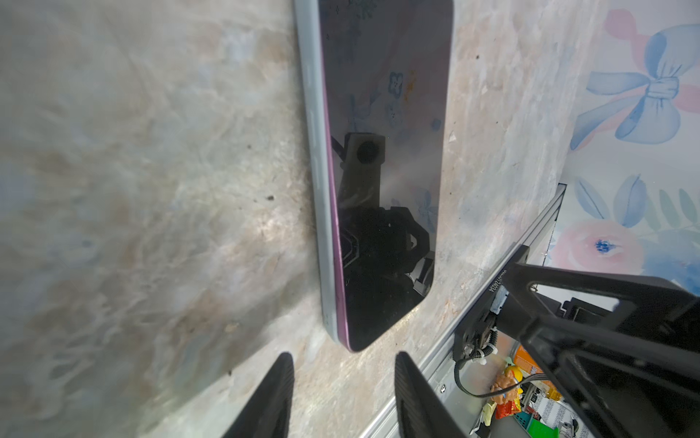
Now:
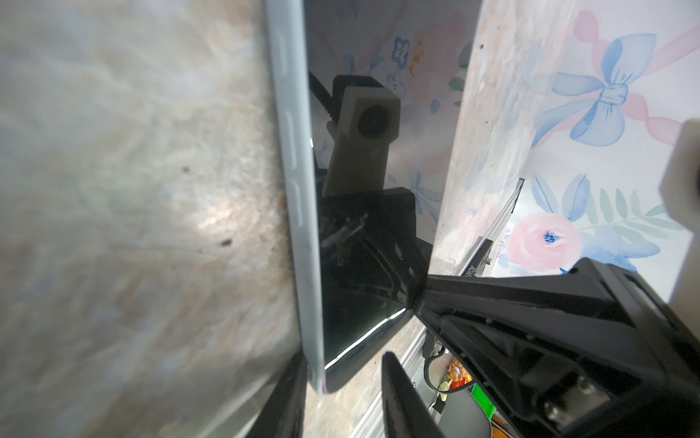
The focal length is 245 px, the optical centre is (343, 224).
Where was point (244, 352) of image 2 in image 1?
[281, 286]
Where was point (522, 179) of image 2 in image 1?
[563, 184]
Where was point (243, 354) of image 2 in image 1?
[280, 287]
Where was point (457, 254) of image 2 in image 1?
[483, 255]
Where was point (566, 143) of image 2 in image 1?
[612, 143]
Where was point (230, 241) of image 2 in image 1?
[272, 197]
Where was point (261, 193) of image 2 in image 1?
[293, 167]
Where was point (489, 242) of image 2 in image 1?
[524, 248]
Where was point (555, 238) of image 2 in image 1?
[609, 246]
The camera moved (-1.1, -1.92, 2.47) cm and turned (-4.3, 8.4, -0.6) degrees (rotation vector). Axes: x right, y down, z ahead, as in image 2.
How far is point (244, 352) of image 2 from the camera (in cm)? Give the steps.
In image 1: (281, 286)
Lens distortion: small, but non-square pixels can throw off triangulation
Depth ≈ 7.2 cm
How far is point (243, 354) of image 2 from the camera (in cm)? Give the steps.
In image 1: (280, 287)
Lens distortion: small, but non-square pixels can throw off triangulation
Depth ≈ 7.2 cm
